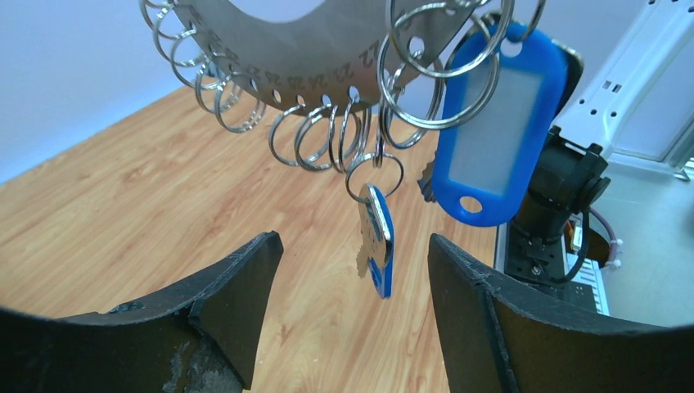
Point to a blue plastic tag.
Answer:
(495,139)

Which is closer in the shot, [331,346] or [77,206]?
[331,346]

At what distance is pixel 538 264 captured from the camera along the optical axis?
0.45m

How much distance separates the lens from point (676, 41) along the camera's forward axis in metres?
0.34

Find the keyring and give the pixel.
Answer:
[271, 49]

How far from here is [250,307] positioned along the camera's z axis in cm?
11.3

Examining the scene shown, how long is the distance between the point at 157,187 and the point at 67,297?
19.6cm

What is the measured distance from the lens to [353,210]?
52.3 centimetres

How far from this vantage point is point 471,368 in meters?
0.09

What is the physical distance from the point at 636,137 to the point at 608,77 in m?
0.37

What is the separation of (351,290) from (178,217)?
267mm

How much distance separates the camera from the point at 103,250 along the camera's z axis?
0.44 m

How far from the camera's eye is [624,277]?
44.6cm

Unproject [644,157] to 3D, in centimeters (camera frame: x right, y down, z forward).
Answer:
(55.0, -8.0, 66.1)

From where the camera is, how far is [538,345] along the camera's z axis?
0.06 m

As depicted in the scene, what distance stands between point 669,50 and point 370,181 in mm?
385

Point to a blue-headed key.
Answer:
[379, 241]

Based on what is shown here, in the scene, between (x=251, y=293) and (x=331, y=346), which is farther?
(x=331, y=346)

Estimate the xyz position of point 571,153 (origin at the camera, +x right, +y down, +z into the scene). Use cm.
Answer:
(24.6, -5.2, 39.6)
